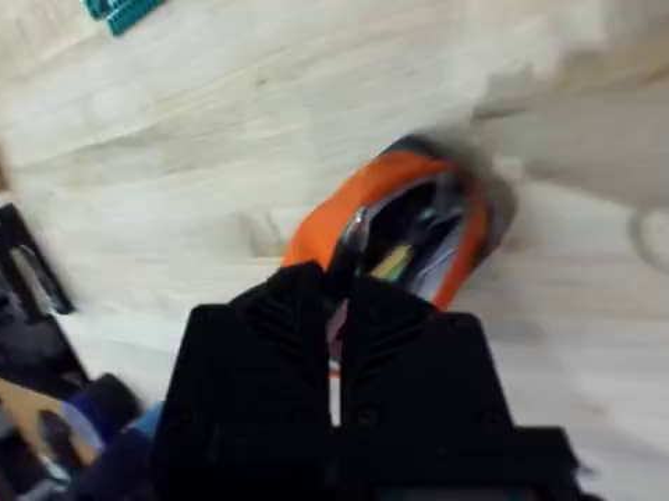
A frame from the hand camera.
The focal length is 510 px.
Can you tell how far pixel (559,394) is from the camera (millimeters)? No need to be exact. That's 358 mm.
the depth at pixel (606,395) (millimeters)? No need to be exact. I'd estimate 337 mm.
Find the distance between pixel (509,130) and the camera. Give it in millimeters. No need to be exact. Somewhere near 289 mm.
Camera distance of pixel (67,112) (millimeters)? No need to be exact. Pixel (67,112) sits about 538 mm away.
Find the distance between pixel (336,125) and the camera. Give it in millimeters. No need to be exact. 354 mm or so.
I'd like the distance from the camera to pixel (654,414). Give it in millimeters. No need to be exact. Roughly 324 mm.
